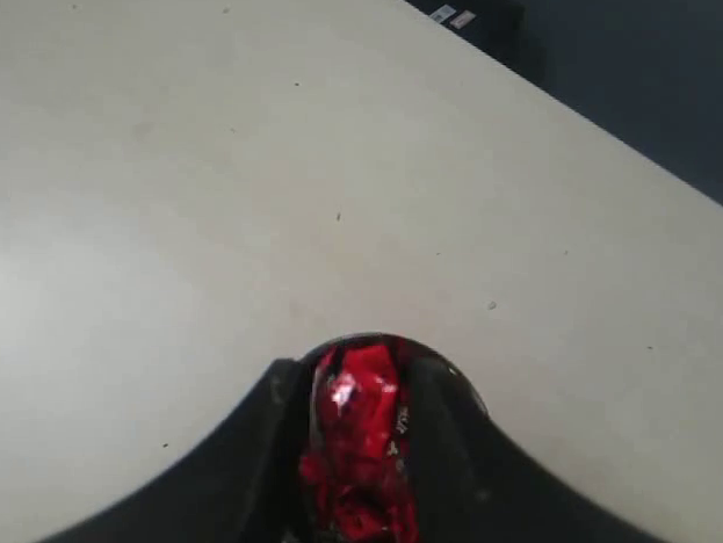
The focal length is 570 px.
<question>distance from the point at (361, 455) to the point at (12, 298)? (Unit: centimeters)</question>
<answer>Close to 21.2 centimeters.</answer>
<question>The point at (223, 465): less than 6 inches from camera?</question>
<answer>Yes.</answer>
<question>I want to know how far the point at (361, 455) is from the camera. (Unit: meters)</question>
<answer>Depth: 0.110 meters.</answer>
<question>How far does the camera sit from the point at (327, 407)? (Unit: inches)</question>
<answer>Approximately 4.5 inches.</answer>
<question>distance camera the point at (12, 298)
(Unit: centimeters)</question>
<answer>About 25.5 centimeters from the camera.</answer>
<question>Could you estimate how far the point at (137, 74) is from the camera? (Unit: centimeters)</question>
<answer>About 33.0 centimeters.</answer>
